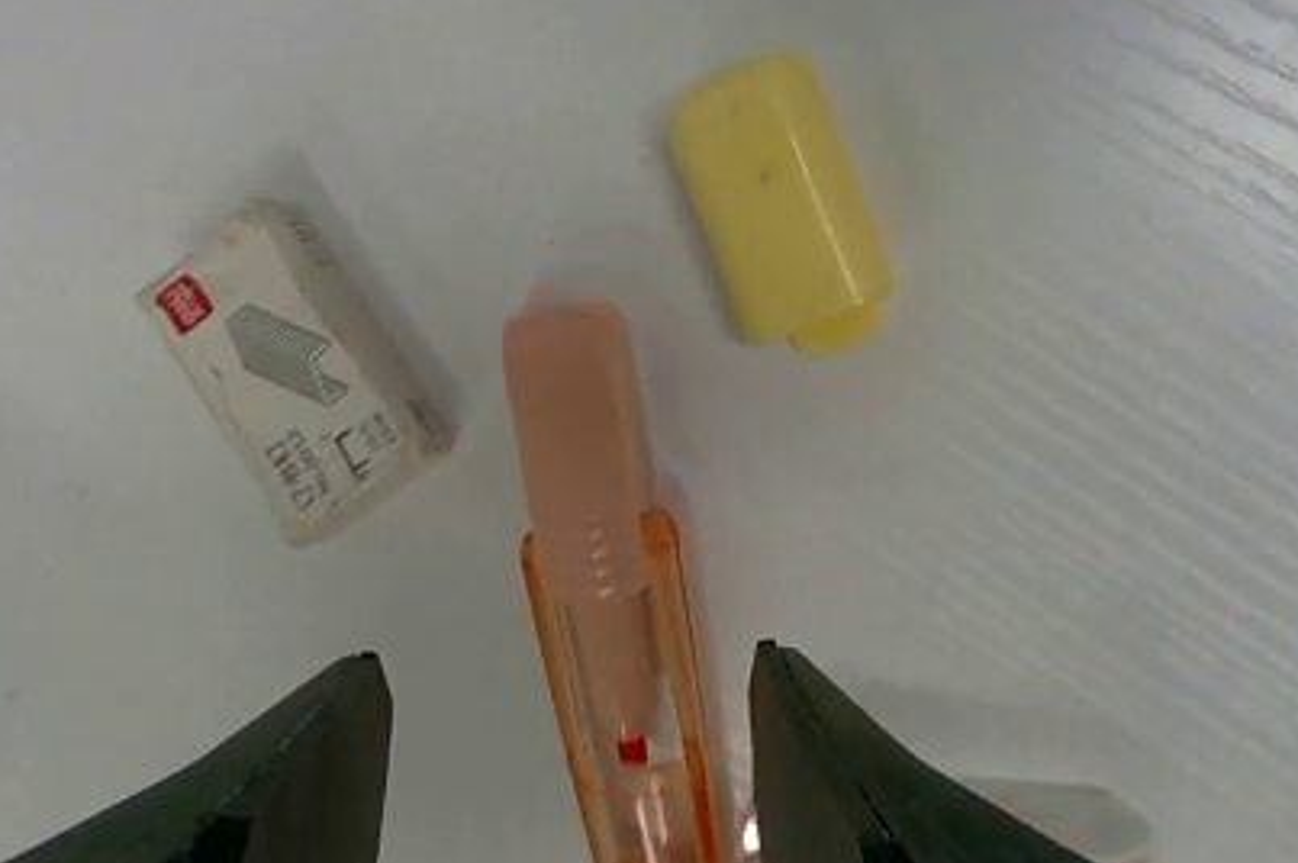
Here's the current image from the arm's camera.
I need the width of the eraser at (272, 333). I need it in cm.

3.2 centimetres.

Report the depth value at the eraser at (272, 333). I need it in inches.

8.4 inches.

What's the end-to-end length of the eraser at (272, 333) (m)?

0.052 metres.

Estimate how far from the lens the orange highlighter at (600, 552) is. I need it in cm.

20.7 centimetres.

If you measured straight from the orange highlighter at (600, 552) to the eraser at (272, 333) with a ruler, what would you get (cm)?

6.6 centimetres.

